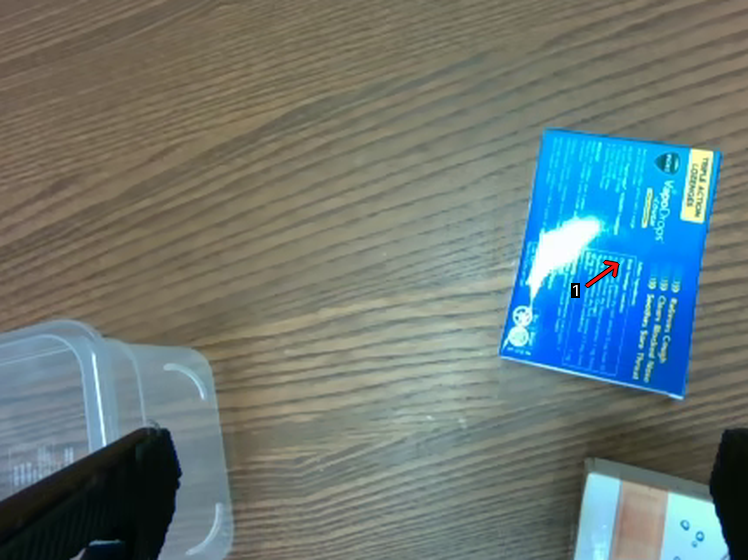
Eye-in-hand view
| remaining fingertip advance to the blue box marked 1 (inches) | 6.4 |
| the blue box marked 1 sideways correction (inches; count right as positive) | 3.2 |
